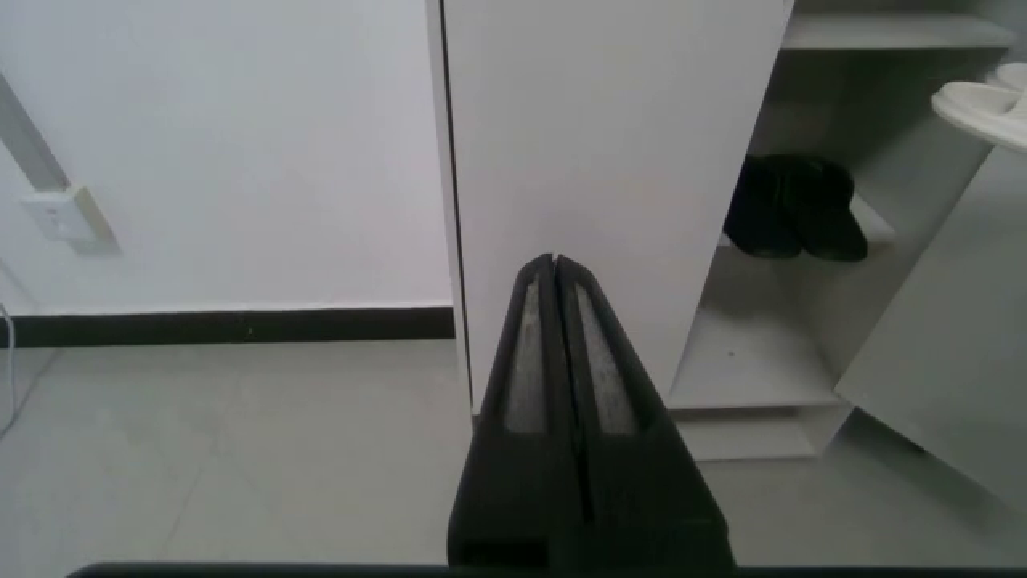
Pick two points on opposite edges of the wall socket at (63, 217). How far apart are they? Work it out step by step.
Actual span ≈ 8.0 cm
Edge pixels: (60, 191), (67, 239)
Apparent span = √((67 − 60)² + (239 − 191)²) = 49 px
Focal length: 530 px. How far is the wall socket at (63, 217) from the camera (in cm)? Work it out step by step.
Distance from the camera = focal length × actual span ÷ apparent span = 530 × 8.0 ÷ 49 = 86.5 cm
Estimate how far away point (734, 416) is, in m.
0.893
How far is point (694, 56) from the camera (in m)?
0.437
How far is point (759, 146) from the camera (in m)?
0.810
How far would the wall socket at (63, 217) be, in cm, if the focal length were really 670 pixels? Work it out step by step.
Distance from the camera = focal length × actual span ÷ apparent span = 670 × 8.0 ÷ 49 = 109.4 cm
